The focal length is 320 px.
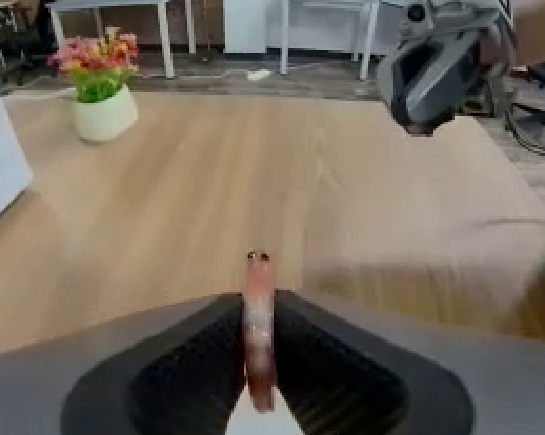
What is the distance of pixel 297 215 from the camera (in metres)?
0.426

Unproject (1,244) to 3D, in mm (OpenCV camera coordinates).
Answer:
(-352, 56, 345)

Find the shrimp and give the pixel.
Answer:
(259, 333)

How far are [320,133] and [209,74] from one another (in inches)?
93.55

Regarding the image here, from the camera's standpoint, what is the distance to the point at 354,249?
39.0 centimetres

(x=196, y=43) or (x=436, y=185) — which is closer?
(x=436, y=185)

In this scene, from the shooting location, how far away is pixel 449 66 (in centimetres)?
21.0

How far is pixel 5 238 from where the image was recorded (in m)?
0.354

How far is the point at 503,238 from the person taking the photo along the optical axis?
1.315 feet

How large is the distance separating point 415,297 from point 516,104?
294.8 cm

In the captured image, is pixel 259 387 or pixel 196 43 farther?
pixel 196 43

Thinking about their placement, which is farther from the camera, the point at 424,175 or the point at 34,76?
the point at 34,76

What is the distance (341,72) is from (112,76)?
2633 mm

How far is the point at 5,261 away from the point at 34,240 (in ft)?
0.152

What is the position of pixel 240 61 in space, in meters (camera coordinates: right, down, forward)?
(-0.296, -1.487, 2.785)

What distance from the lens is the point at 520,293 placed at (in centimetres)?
34.1

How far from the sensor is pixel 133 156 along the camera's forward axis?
500 millimetres

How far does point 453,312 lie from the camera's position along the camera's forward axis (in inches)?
13.02
